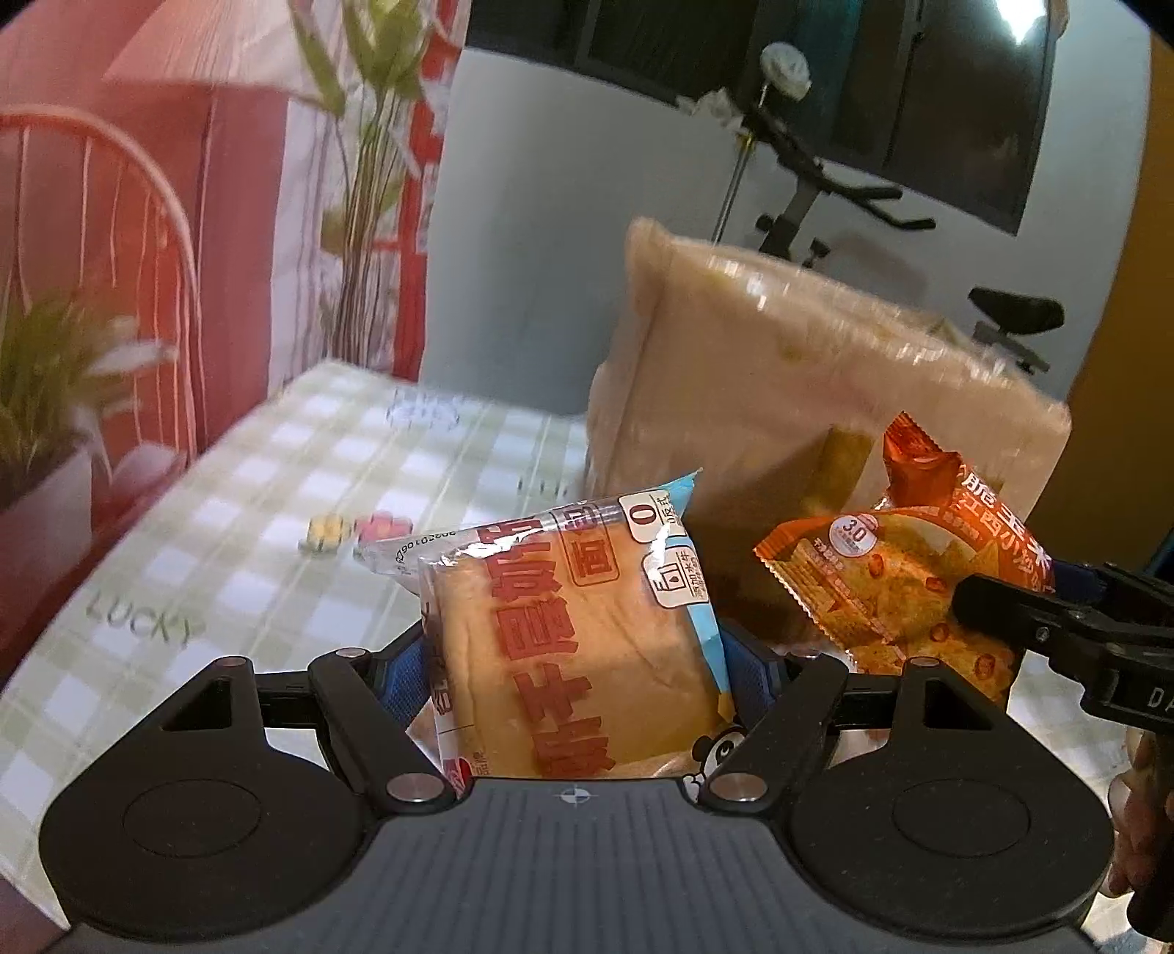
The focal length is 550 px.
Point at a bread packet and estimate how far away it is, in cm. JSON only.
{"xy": [577, 657], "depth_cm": 11.6}
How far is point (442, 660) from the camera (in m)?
0.115
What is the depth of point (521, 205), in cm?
112.1
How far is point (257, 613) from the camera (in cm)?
27.8
